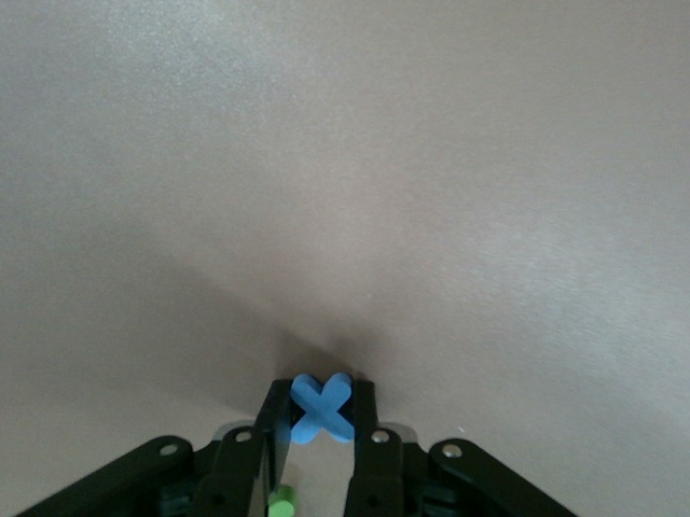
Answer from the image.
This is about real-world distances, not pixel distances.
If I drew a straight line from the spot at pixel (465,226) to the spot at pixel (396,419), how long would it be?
Approximately 7.8cm.

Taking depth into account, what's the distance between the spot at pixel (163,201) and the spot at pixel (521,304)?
Around 13.5cm, point to point.

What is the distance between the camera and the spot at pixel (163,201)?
Depth: 14.8cm.

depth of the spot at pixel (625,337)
Maybe 15.7cm.

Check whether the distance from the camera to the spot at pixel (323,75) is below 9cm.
Nope.

